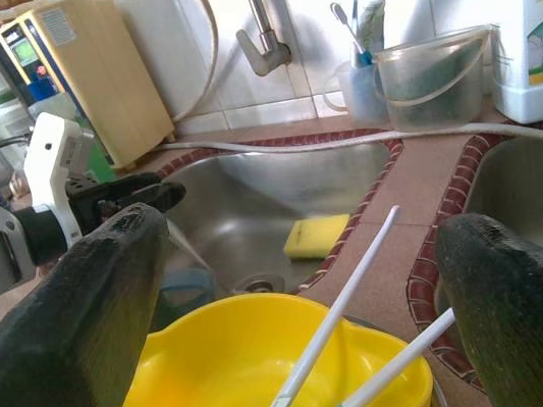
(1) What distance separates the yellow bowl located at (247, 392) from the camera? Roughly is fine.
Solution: 21 centimetres
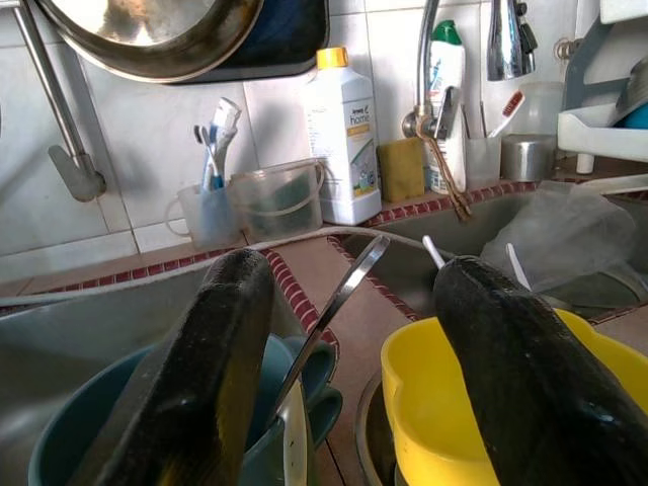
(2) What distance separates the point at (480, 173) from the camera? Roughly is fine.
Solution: 65 centimetres
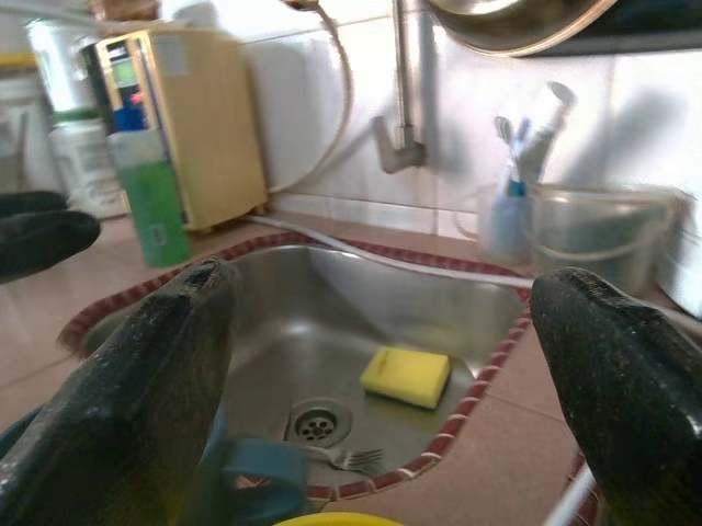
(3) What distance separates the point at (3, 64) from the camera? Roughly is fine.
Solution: 79 centimetres
